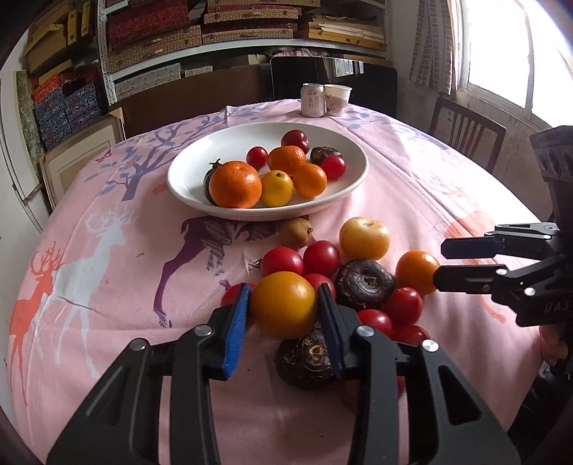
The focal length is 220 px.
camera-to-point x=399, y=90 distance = 125.2 cm
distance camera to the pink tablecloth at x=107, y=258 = 18.7 cm
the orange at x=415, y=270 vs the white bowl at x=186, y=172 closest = the orange
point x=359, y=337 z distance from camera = 7.2 cm
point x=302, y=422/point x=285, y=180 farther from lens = point x=285, y=180
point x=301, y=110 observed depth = 52.6 cm
